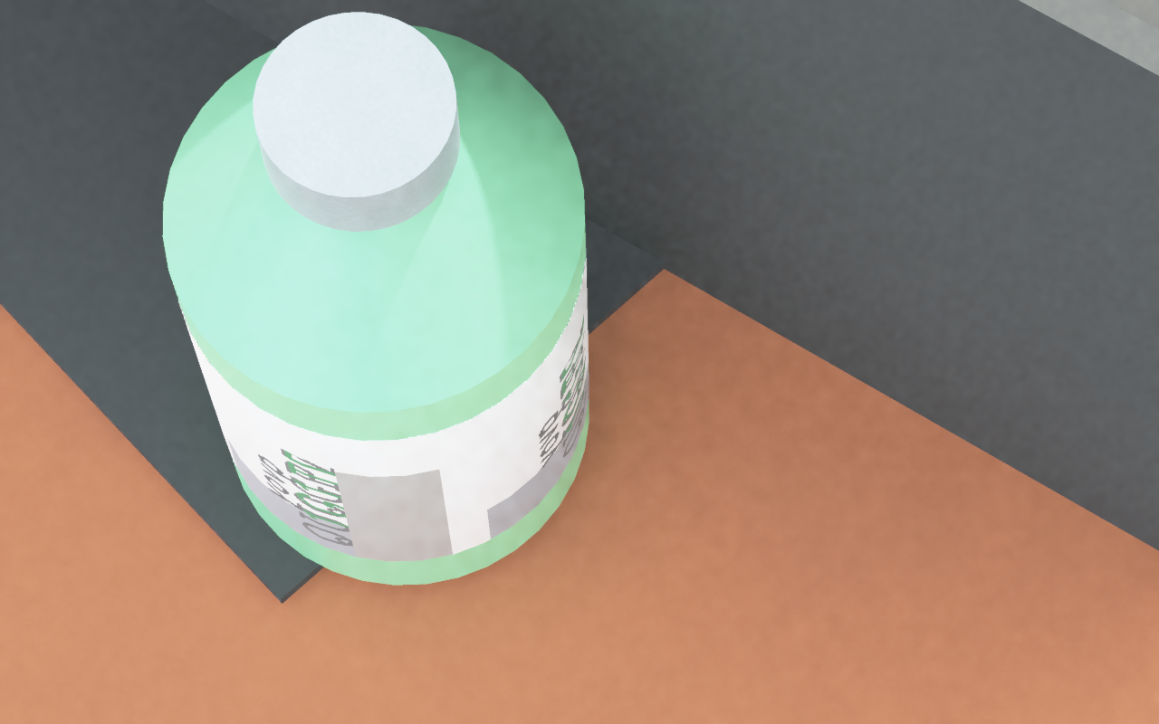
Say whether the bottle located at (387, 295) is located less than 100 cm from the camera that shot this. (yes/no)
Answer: yes
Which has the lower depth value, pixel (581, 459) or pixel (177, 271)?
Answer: Pixel (177, 271) is the nearer one.
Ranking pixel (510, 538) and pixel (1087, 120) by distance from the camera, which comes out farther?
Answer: My answer is pixel (510, 538).
